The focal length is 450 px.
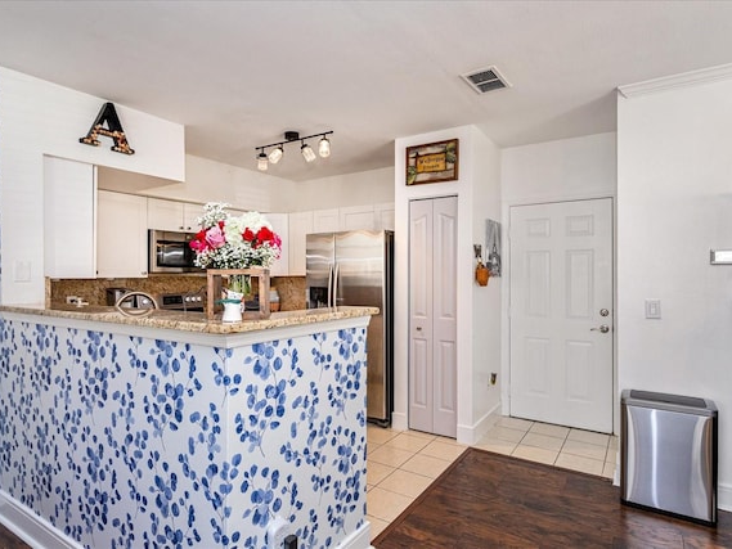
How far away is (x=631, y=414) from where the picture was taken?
2.64m

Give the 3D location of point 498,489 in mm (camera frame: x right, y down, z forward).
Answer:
(849, 1376, 2873)

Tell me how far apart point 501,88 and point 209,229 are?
83.1 inches

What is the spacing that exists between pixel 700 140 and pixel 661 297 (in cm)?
97

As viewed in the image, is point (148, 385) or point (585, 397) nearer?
point (148, 385)

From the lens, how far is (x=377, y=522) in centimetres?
249

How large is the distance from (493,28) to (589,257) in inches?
95.4

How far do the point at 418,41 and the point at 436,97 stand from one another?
0.74 meters

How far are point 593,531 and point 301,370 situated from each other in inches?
73.0

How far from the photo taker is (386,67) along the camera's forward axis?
2.60m

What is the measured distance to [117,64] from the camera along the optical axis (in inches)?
99.7

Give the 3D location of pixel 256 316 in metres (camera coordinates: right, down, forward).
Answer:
(-0.43, 0.17, 1.76)

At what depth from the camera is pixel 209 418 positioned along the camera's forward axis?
1.57 meters

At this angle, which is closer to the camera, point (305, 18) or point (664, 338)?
point (305, 18)

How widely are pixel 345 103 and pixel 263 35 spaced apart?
3.10 ft

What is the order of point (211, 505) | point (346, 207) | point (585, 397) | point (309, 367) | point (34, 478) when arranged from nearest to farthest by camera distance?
1. point (211, 505)
2. point (309, 367)
3. point (34, 478)
4. point (585, 397)
5. point (346, 207)

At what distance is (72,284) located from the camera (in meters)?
3.71

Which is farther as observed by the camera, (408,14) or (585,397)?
(585,397)

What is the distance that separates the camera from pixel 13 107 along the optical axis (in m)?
2.60

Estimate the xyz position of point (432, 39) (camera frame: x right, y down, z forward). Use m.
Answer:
(0.34, -1.21, 2.30)

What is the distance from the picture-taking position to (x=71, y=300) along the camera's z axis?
3109 millimetres

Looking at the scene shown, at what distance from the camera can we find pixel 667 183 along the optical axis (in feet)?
9.16

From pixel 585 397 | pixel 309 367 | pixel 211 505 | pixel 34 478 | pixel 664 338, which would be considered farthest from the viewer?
pixel 585 397
